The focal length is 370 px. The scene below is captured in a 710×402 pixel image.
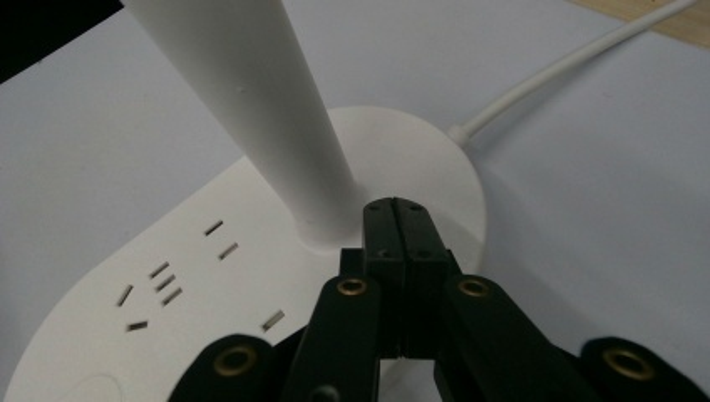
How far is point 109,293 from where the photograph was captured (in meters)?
0.13

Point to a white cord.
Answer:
(565,64)

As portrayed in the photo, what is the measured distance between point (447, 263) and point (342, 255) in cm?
3.1

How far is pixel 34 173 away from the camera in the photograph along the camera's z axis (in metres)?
0.23

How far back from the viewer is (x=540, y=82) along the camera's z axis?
0.17 metres

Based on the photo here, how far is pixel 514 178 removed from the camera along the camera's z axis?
0.497ft

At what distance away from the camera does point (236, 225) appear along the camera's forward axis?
134 mm

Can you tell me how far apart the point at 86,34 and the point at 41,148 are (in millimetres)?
121

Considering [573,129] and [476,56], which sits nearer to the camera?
[573,129]

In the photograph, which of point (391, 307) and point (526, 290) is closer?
point (391, 307)

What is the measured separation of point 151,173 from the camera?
20.2 cm

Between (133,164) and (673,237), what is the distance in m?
0.26

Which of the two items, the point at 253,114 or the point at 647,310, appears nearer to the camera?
the point at 253,114

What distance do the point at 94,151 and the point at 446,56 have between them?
216 mm

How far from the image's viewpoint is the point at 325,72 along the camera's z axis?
210 millimetres

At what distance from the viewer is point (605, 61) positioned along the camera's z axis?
0.557ft

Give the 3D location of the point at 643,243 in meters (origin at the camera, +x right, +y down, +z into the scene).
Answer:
(0.103, 0.015, 0.128)

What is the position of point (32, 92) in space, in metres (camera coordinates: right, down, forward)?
(-0.244, -0.082, 0.274)
